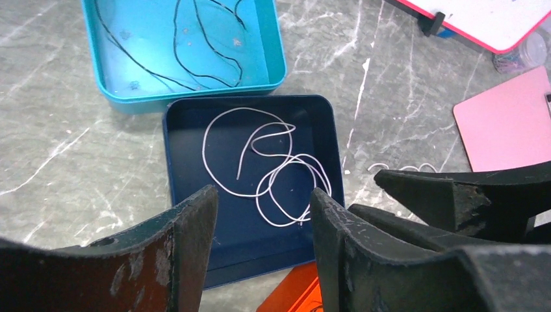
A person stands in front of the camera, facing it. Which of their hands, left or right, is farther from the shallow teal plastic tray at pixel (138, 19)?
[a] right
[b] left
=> [b]
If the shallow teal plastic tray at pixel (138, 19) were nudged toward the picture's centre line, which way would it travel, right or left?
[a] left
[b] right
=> [b]
